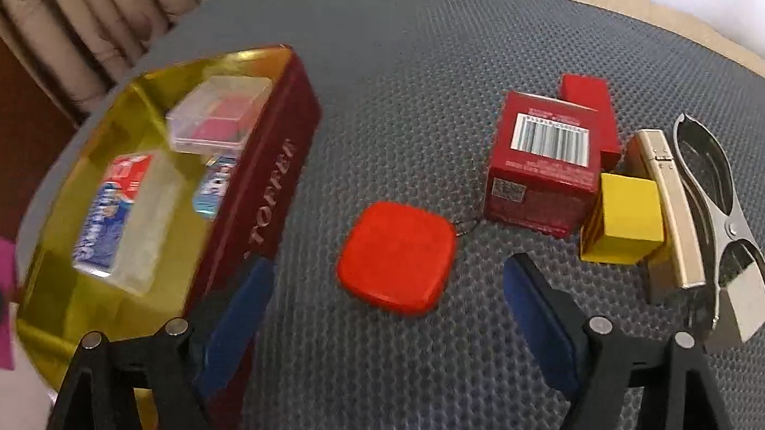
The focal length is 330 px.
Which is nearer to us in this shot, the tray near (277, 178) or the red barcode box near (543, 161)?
the red barcode box
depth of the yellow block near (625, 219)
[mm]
~104 mm
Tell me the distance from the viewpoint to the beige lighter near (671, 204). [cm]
~10.0 cm
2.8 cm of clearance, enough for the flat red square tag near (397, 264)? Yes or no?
no
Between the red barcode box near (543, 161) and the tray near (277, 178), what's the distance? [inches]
~4.8 in
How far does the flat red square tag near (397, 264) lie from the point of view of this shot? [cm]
~12.3 cm
